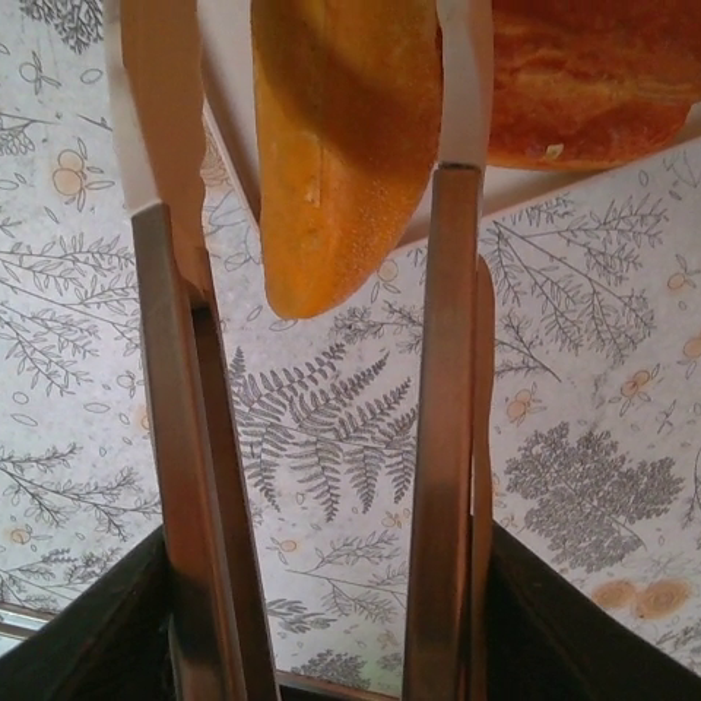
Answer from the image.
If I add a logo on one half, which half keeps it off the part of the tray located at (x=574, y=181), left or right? left
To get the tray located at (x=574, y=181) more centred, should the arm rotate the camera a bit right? yes
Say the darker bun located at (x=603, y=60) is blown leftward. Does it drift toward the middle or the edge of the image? the middle
